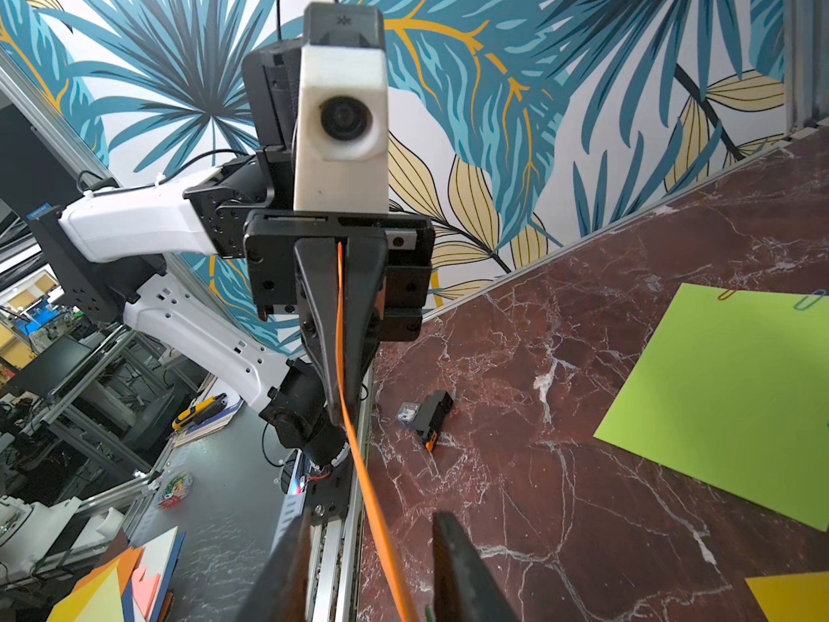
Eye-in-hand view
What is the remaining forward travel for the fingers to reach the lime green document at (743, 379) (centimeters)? 21.0
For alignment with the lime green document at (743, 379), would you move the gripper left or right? right
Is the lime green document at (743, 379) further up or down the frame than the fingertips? up
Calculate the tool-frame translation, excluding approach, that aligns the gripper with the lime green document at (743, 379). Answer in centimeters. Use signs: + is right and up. (33.1, -10.1)
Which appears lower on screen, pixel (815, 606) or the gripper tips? pixel (815, 606)
